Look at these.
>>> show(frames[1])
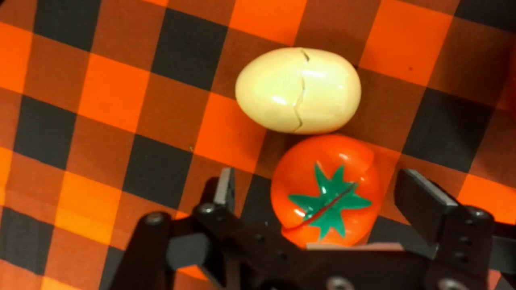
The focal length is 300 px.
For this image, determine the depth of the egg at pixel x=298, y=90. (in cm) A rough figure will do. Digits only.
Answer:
14
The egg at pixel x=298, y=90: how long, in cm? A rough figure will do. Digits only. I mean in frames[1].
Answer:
6
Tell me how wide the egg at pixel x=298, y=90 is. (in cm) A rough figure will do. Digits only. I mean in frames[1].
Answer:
4
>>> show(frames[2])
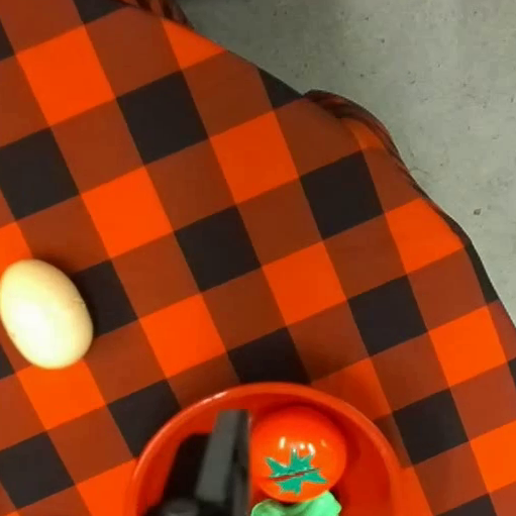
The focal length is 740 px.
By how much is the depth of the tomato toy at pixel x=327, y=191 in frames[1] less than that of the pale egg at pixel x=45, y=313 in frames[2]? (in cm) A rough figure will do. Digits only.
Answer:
26
